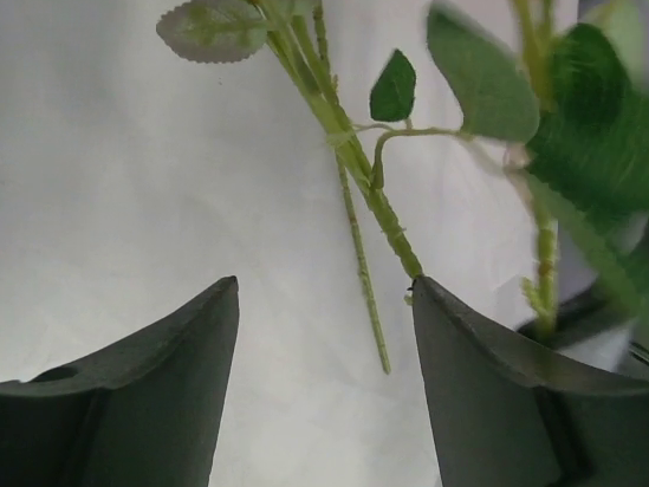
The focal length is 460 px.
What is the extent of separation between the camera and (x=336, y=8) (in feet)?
0.857

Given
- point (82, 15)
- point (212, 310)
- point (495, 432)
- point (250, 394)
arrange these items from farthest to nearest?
point (250, 394) > point (82, 15) > point (212, 310) > point (495, 432)

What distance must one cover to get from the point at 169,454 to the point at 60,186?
0.113m

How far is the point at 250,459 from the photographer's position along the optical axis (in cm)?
24.8

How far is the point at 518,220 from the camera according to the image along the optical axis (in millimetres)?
546

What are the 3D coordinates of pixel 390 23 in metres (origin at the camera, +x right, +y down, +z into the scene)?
(0.044, -0.148, 0.305)

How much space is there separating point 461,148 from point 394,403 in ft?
0.738

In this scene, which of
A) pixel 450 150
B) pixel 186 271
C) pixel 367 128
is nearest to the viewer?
pixel 186 271

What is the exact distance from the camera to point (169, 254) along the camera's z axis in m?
0.198

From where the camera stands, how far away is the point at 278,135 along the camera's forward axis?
238 mm

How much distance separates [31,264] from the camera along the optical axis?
0.515 ft

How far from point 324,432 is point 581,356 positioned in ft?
0.647

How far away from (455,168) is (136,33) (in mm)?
295

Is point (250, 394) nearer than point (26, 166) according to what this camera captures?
No

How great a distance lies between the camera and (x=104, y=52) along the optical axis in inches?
6.58

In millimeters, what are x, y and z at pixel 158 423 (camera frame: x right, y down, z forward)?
(-30, 32, 83)

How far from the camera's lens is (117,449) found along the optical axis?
6.7 cm

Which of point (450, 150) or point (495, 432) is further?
point (450, 150)

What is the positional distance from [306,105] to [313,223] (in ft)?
0.217

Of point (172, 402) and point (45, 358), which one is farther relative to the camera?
point (45, 358)

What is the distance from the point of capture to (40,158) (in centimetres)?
15.5

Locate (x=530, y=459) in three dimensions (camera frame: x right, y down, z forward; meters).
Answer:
(0.030, 0.031, 0.066)

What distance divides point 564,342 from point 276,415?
0.173 meters
